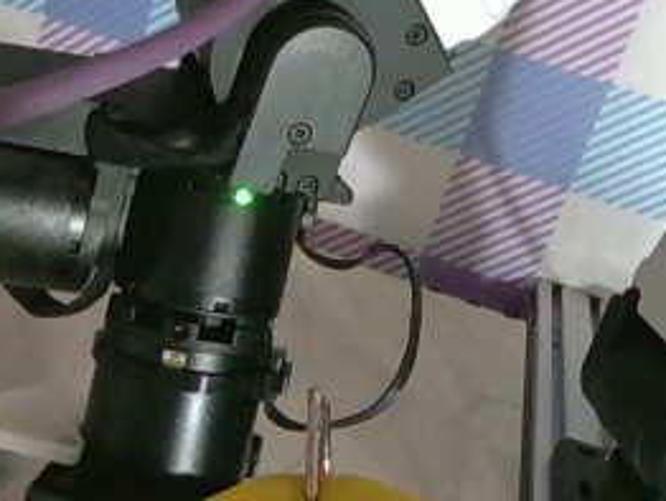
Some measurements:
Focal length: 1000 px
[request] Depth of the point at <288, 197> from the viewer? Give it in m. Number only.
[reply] 0.29
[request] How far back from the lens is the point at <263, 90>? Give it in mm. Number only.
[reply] 265
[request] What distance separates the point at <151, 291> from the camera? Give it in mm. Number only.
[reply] 293
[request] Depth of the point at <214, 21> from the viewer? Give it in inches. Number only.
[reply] 10
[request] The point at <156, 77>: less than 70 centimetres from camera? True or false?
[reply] True
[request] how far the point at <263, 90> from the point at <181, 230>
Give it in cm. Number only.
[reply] 5
